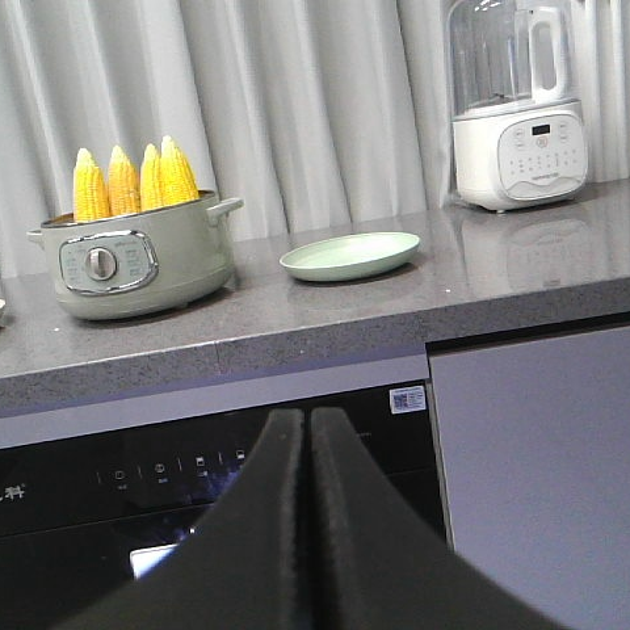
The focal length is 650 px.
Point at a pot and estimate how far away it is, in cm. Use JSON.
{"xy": [129, 265], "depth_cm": 79.2}
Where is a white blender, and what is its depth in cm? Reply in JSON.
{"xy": [516, 114], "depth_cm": 107.0}
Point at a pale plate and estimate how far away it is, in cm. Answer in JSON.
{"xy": [370, 261], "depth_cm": 82.5}
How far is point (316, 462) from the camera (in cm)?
9.8
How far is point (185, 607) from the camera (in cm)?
6.0
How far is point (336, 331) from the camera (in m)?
0.701
